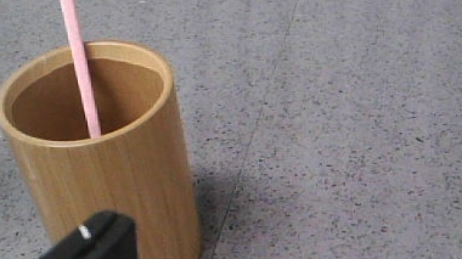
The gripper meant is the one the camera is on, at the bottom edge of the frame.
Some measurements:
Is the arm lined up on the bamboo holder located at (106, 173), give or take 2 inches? No
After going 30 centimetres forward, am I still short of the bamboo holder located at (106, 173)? No
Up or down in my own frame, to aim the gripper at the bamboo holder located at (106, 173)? Down
